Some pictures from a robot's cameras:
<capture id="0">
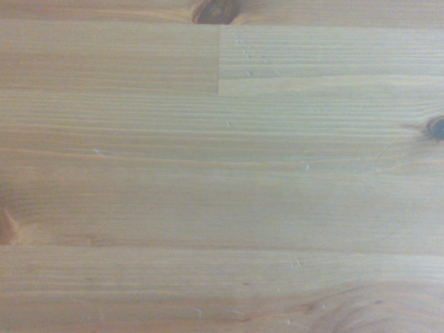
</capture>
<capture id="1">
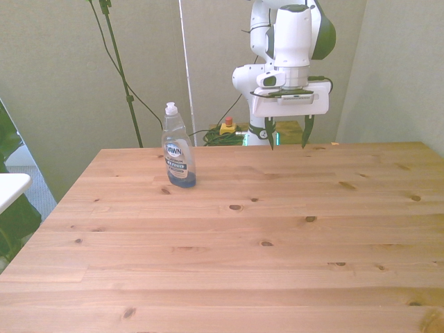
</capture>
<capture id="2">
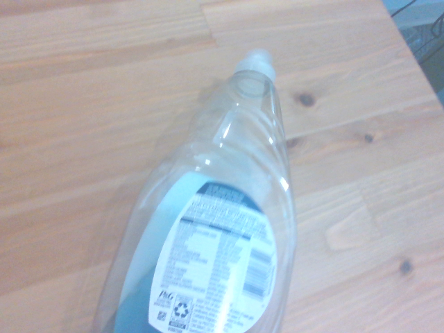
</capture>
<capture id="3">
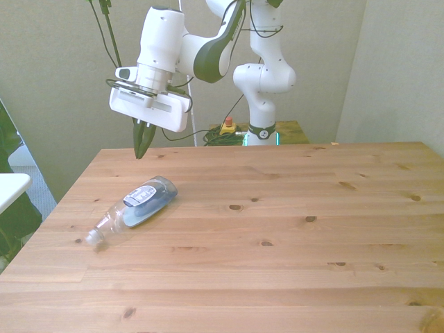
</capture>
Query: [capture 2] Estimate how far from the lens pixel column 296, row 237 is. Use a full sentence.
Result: Measured from the camera, pixel column 296, row 237 is 30.5 cm away.
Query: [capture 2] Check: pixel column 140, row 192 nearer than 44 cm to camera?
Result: Yep
